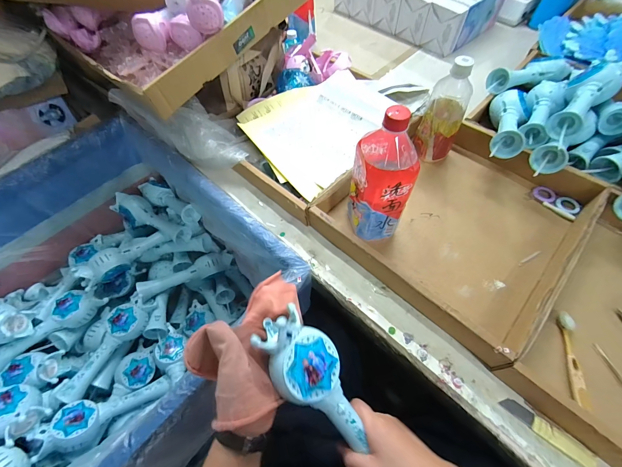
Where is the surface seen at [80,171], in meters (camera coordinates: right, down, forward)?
(-0.541, -0.145, 0.675)

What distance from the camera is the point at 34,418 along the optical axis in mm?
503

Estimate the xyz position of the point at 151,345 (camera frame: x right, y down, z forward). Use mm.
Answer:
(-374, 263, 674)

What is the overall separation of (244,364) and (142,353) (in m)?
0.49

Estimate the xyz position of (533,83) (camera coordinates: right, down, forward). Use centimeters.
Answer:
(50.3, -33.9, 65.1)

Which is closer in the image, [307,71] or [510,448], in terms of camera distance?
[510,448]

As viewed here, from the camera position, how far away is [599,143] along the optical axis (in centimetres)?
53.4

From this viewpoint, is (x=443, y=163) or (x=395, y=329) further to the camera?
(x=443, y=163)

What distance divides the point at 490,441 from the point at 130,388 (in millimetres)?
675

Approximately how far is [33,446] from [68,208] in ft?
1.61

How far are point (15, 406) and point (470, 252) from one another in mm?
818

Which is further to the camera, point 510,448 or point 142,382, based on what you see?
point 142,382

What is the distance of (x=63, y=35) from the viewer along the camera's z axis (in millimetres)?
548

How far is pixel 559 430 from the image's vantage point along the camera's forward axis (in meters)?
0.35

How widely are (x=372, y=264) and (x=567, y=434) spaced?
0.30 meters

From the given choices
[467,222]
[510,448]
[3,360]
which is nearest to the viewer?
[510,448]

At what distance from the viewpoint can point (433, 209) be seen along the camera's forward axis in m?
0.53

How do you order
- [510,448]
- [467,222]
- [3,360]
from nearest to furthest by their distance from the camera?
[510,448] → [467,222] → [3,360]

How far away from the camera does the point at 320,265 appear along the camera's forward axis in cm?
48.6

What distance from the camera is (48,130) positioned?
0.69 metres

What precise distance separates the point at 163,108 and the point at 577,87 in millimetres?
739

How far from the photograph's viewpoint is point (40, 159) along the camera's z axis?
61.7 centimetres

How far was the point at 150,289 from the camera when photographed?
67.8 centimetres
